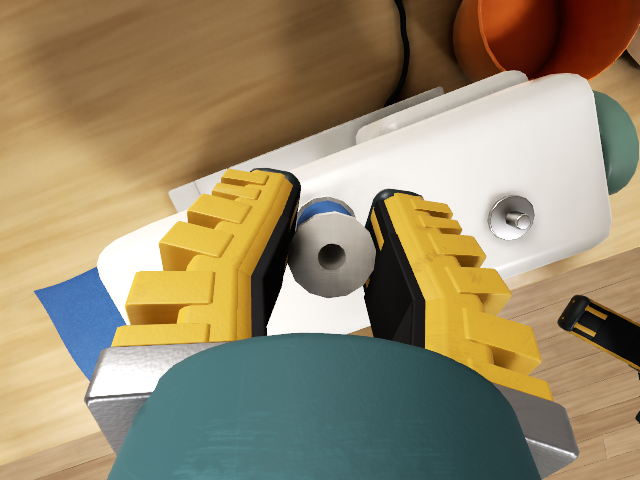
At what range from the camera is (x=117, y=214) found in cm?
42.2

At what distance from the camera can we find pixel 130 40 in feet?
1.23

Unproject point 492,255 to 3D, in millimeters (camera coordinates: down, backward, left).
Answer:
(8, -185, -92)

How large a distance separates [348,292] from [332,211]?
0.091 feet

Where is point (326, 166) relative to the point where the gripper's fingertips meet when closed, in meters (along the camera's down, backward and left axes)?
(-0.036, -0.059, 0.000)

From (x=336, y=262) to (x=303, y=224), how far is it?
1.9 centimetres

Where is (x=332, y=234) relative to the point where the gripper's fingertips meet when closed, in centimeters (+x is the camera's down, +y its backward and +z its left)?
(0.0, 1.2, 0.0)

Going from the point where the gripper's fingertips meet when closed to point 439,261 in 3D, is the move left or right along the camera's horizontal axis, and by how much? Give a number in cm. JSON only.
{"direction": "right", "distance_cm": 2.7}

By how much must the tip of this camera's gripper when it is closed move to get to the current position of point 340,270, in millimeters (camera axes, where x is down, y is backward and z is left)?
(11, 9, -3)

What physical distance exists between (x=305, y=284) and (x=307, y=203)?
0.04 m

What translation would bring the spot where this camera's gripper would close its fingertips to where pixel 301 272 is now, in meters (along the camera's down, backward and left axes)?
(0.012, 0.010, 0.010)

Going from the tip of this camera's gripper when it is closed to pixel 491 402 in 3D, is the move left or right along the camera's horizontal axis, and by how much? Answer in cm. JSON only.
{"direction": "right", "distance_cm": 2.0}

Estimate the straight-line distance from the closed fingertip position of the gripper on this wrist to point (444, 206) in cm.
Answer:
3.9

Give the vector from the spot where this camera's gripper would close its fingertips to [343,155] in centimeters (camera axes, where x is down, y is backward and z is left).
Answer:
(-4.3, -6.3, -0.9)

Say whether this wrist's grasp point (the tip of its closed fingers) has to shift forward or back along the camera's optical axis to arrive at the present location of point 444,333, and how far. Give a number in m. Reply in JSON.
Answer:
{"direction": "back", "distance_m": 0.046}

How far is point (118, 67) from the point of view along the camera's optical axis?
15.00 inches

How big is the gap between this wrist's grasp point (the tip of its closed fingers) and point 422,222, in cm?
3.1

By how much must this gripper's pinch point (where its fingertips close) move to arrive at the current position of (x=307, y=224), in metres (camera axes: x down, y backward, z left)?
(-0.003, 0.013, 0.008)

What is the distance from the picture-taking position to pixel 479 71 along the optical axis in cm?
35.0

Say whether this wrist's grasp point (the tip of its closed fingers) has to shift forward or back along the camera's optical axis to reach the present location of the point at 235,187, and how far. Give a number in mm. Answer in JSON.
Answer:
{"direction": "back", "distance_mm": 17}
